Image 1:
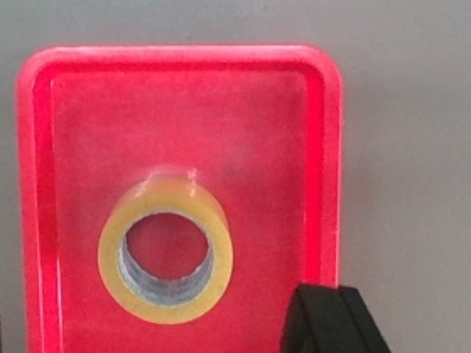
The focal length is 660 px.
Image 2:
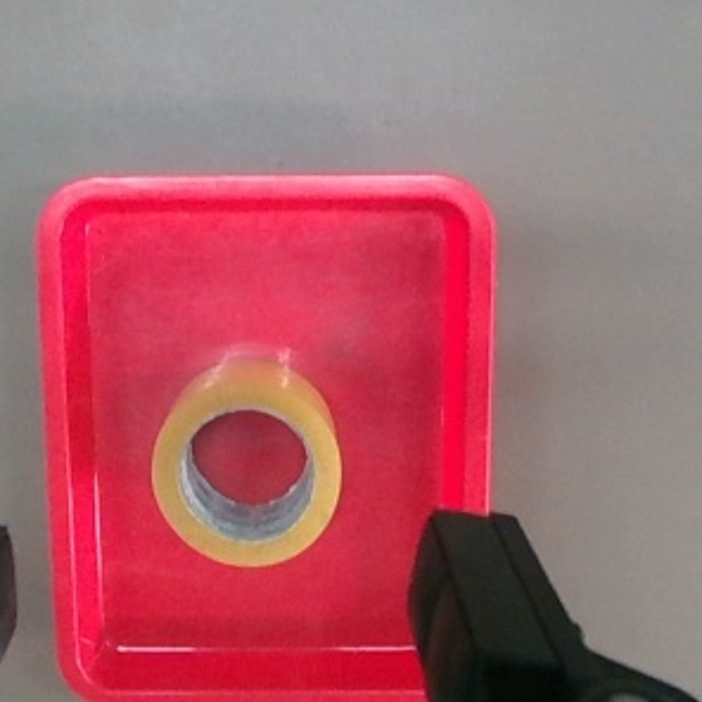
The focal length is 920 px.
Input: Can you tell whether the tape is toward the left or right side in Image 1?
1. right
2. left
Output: 2.
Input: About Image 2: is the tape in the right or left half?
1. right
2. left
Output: 2.
